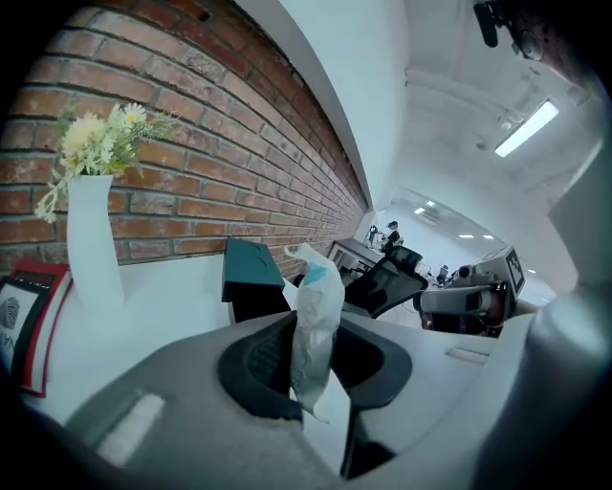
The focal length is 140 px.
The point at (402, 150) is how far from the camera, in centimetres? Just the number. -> 226.2
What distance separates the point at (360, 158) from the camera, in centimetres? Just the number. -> 80.1
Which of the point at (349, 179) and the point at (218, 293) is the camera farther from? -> point at (349, 179)
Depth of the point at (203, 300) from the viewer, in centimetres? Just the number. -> 27.8
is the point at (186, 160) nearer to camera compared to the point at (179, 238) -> Yes
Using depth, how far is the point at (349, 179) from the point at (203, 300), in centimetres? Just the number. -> 129.5
